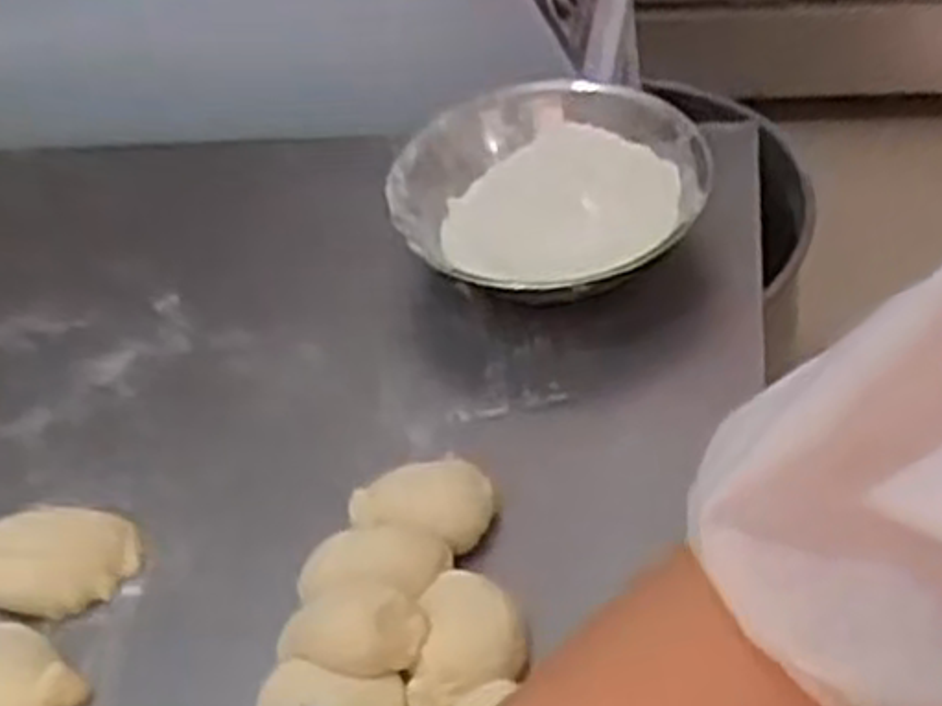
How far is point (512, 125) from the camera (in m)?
0.779
